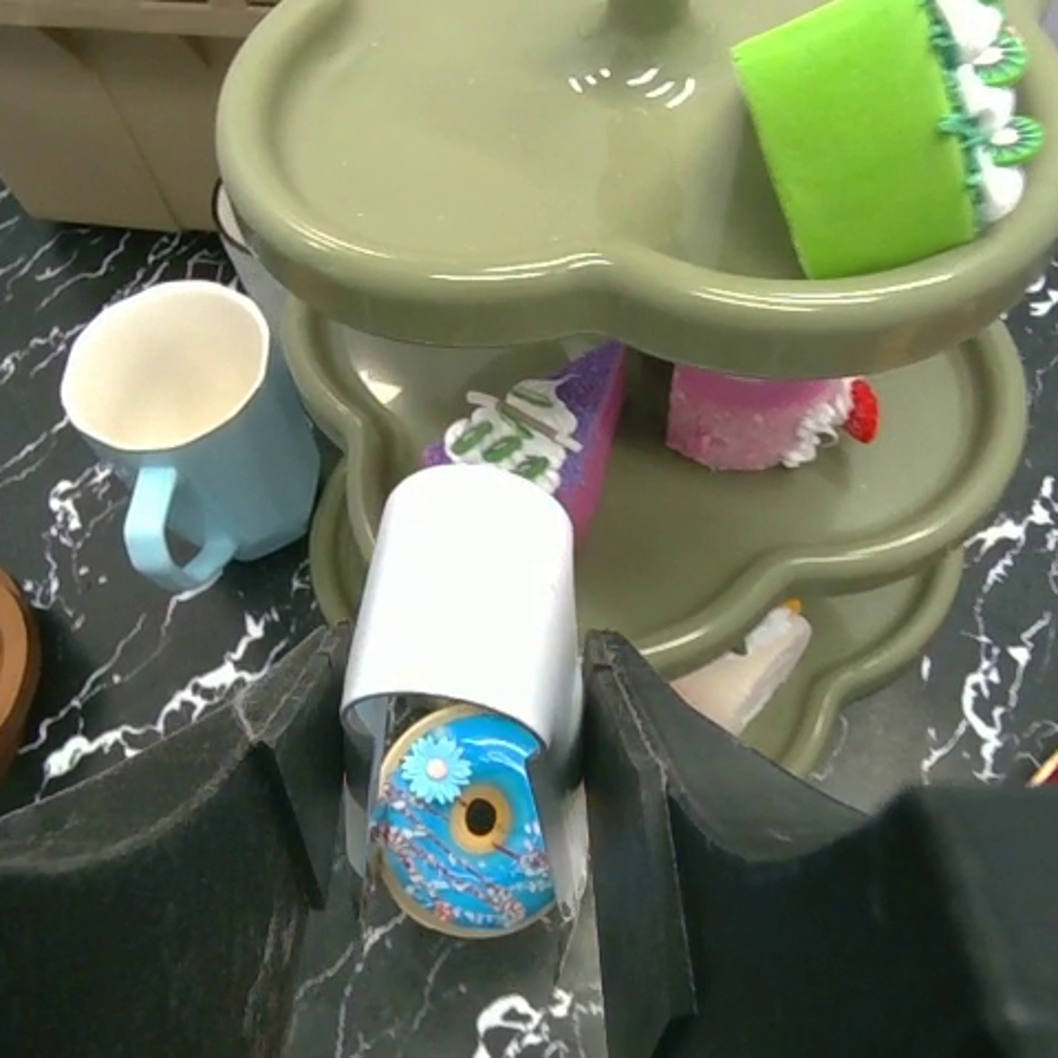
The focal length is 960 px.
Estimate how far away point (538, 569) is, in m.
0.130
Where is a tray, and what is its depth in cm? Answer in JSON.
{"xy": [873, 627], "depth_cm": 39.5}
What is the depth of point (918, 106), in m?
0.153
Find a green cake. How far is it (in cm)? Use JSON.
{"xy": [900, 144], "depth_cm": 15.7}
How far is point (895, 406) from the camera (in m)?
0.301
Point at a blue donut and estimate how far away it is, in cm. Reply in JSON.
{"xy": [457, 836], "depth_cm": 11.6}
